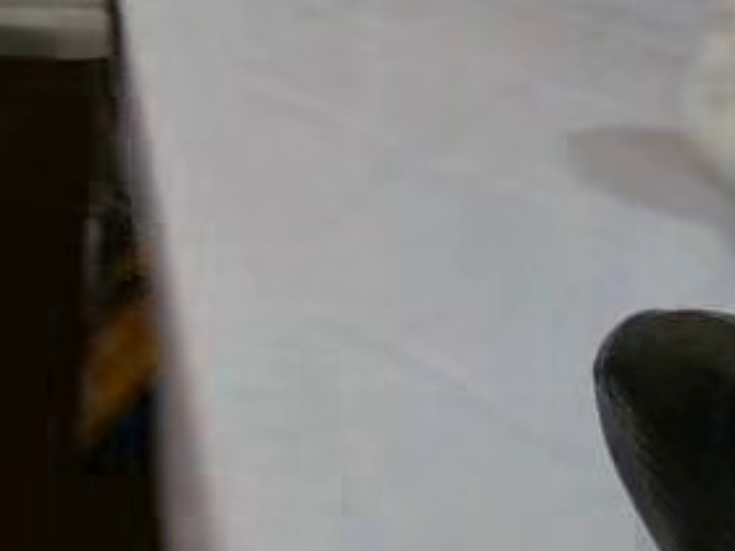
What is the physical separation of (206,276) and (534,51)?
0.263 m

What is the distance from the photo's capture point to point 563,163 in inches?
14.82

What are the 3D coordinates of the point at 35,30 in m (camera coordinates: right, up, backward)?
(-0.139, 0.104, -0.434)

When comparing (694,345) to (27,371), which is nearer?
(694,345)

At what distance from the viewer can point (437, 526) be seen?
0.210 meters

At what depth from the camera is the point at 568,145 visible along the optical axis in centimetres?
39.2

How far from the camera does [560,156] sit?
1.258ft

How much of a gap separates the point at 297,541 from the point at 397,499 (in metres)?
0.025

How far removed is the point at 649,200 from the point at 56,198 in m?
0.276

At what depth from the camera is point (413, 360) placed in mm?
257

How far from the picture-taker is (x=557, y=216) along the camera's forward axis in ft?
1.117

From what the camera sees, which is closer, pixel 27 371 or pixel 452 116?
pixel 452 116

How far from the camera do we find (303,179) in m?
0.331

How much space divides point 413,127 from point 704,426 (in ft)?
0.991

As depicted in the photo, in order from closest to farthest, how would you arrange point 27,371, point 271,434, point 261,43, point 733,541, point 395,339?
point 733,541, point 271,434, point 395,339, point 261,43, point 27,371

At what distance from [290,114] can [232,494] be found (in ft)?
0.646

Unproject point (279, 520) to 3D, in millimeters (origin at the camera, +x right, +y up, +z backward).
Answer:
(-17, -46, -202)

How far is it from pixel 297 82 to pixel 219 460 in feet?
0.721

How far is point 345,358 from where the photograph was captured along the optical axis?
9.96 inches

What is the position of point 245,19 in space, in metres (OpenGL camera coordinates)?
(-0.054, 0.113, -0.464)

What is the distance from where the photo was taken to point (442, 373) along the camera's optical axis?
254 mm

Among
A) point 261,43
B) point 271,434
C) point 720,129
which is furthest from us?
point 261,43
